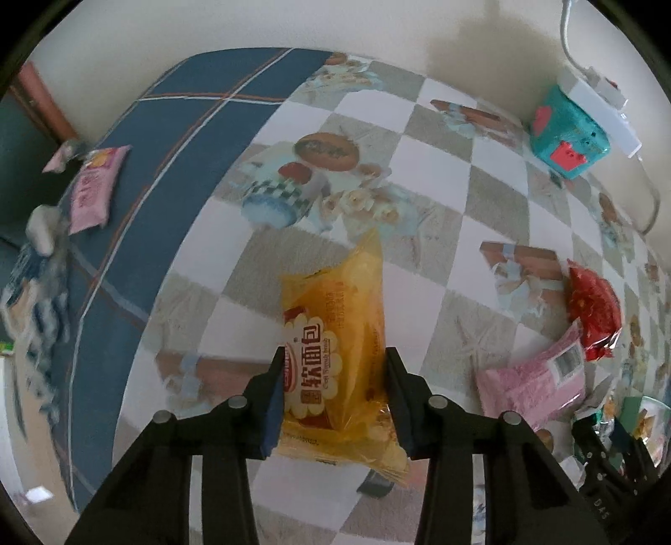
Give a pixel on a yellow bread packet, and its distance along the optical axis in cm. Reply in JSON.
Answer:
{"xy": [339, 335], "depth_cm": 9.7}

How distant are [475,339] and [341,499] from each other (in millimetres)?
136

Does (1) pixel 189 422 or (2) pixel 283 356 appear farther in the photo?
(2) pixel 283 356

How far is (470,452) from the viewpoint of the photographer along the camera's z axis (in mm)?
52

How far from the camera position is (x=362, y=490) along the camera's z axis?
124 millimetres

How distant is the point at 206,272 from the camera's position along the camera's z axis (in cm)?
15.6

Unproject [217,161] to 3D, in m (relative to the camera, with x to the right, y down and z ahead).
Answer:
(-0.097, -0.105, 0.180)

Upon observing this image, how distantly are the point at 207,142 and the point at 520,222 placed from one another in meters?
0.28

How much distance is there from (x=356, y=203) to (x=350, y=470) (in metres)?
0.17

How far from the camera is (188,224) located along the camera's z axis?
6.51 inches

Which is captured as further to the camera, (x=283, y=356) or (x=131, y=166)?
(x=131, y=166)

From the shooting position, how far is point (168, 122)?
199 millimetres

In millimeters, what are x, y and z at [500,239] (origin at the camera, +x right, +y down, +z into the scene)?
(128, -38, 167)

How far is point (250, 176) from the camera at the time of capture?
0.575ft

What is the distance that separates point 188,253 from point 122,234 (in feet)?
0.27

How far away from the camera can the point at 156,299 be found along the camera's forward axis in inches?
5.95

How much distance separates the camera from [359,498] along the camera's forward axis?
0.12 meters

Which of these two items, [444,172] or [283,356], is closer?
[283,356]
